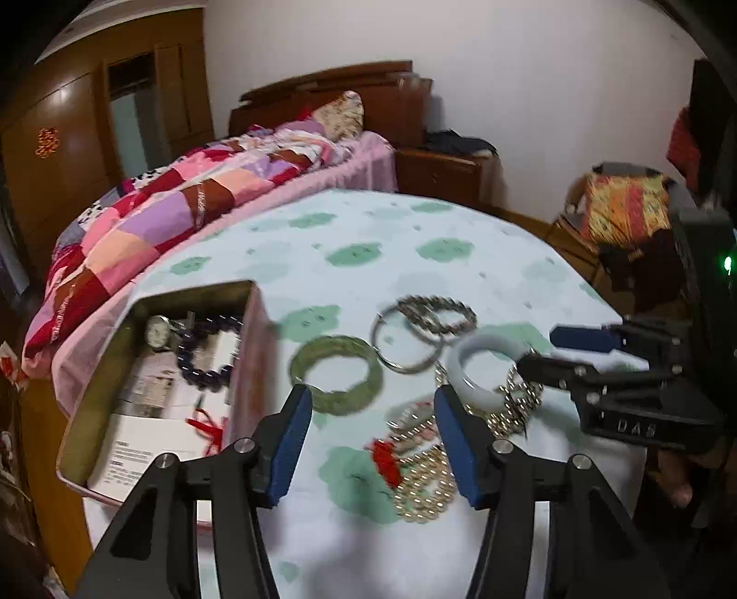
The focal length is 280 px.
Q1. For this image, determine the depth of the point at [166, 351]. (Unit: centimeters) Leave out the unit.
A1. 22.4

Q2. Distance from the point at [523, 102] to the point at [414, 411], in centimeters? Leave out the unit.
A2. 189.5

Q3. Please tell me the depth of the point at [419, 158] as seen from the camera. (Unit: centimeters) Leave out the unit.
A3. 142.2

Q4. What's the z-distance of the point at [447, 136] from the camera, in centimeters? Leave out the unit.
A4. 147.3

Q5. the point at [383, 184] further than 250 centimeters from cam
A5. No

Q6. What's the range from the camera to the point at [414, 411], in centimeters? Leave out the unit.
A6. 17.4

